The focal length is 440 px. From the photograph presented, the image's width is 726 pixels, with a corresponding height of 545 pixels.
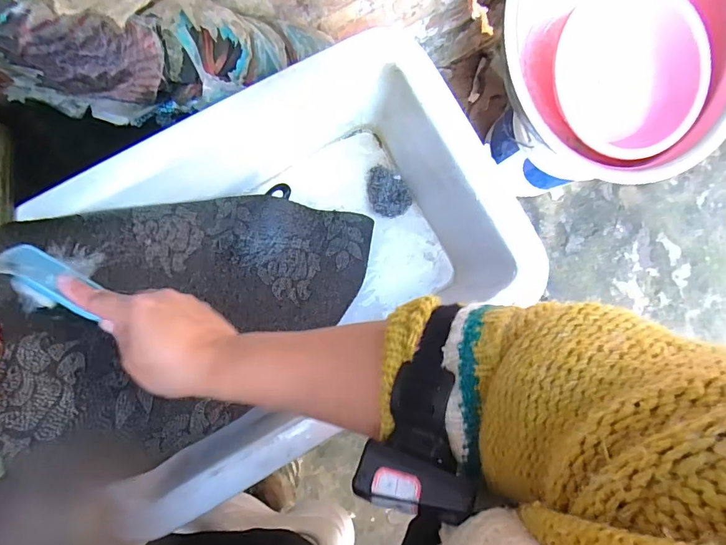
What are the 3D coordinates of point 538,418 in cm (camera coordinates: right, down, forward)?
(8.3, 6.9, 21.0)

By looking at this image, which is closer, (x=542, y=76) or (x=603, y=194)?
(x=542, y=76)

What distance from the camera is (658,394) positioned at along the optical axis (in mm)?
170

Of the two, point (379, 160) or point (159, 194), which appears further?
point (379, 160)

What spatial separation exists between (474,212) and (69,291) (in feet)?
1.500

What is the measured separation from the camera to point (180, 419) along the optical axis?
43.5 centimetres

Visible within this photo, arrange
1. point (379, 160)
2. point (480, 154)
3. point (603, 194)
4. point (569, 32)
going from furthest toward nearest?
point (603, 194) → point (480, 154) → point (569, 32) → point (379, 160)

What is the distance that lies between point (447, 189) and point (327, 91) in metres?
0.214

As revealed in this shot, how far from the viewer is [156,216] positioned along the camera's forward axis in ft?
1.824

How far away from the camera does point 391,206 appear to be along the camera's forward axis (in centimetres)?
68.6

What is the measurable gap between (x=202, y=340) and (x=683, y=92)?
1.126 m

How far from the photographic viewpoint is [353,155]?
0.705m

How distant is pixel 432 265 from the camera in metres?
0.703

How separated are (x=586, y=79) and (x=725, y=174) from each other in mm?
897

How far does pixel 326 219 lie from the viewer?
0.642 meters

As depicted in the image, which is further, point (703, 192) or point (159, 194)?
point (703, 192)

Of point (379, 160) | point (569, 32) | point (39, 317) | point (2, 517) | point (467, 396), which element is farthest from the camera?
point (569, 32)

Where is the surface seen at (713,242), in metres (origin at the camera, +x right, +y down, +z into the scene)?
(1.168, -0.101, 1.476)

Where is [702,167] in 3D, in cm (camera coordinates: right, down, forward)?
(113.5, -35.2, 148.2)

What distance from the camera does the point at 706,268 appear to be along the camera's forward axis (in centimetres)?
147.7

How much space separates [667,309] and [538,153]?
2.633ft

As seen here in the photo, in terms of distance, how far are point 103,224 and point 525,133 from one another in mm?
930

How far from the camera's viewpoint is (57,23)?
356 mm
